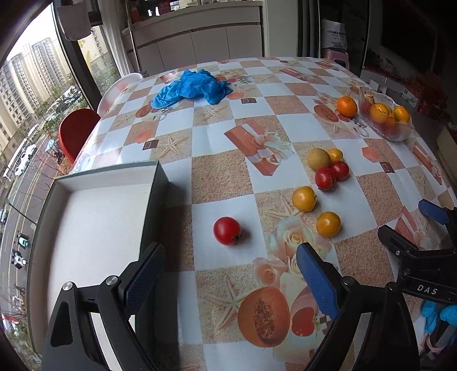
Input: If a torch held at the camera lights two identical objects, which ends up lit more weakly, the orange fruit located at (346, 106) or the red tomato located at (227, 229)?
Output: the orange fruit
Input: Sorting objects by depth in ascending order, with depth measured from the camera, which comes first, the red tomato located at (227, 229) or the orange fruit located at (346, 106)?
Output: the red tomato
Input: Imagine looking back at the camera from the far side of the scene. Would the orange fruit located at (346, 106) be on your right or left compared to the red tomato located at (227, 229)?
Output: left
Input: Placing cropped thumbnails of the orange fruit located at (346, 106) and the red tomato located at (227, 229) side by side in their original left-to-right order, which would be at the right end, the red tomato located at (227, 229) or the orange fruit located at (346, 106)?
Output: the orange fruit
